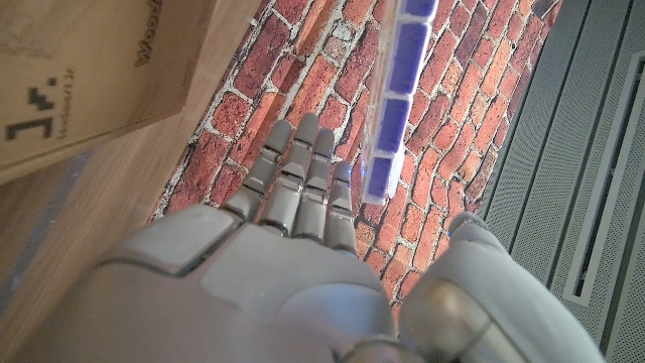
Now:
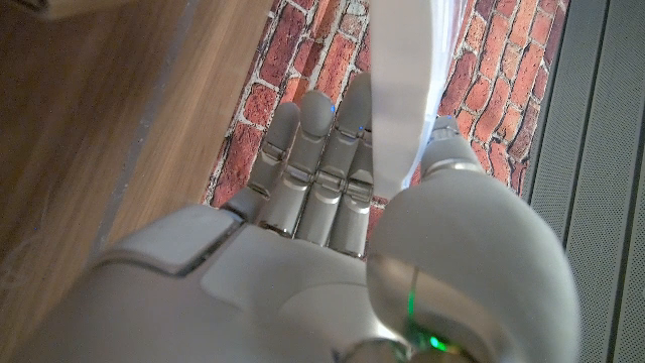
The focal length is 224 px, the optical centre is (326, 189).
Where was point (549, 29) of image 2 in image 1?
[515, 85]
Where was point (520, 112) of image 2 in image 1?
[480, 157]
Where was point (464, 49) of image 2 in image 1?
[438, 91]
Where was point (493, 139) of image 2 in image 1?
[453, 178]
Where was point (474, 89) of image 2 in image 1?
[443, 130]
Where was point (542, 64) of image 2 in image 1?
[505, 116]
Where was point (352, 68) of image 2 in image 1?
[331, 91]
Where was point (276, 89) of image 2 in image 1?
[250, 101]
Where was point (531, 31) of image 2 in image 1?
[500, 84]
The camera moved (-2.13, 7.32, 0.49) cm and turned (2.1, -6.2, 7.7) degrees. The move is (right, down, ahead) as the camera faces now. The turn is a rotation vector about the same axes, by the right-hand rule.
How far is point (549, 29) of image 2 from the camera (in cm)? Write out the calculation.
Match in image 1: (515, 85)
Lens distortion: small, but non-square pixels can throw off triangulation
Depth by eye ~ 69.8 cm
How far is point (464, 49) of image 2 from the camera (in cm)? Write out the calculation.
Match in image 1: (438, 91)
Lens distortion: small, but non-square pixels can throw off triangulation
Depth by eye ~ 63.4 cm
